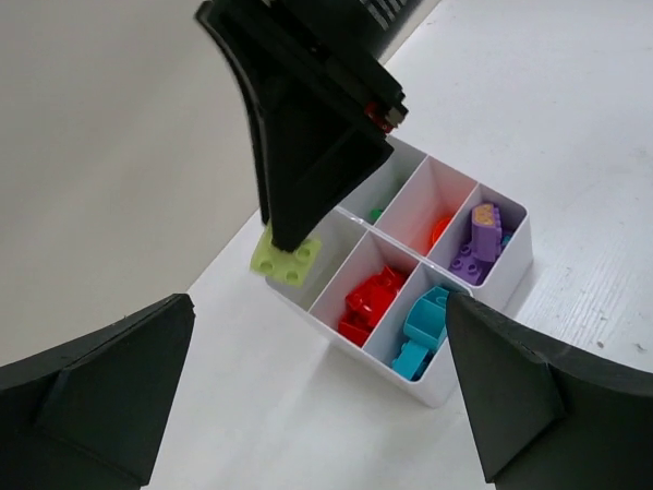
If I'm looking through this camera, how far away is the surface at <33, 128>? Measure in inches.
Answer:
Its depth is about 17.1 in.
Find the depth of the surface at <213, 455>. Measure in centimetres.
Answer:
I'd estimate 44.5 cm.
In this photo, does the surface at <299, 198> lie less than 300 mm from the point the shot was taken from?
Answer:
Yes
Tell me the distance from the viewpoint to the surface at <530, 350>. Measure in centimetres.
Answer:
Its depth is about 8.9 cm.
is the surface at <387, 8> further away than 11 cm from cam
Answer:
Yes
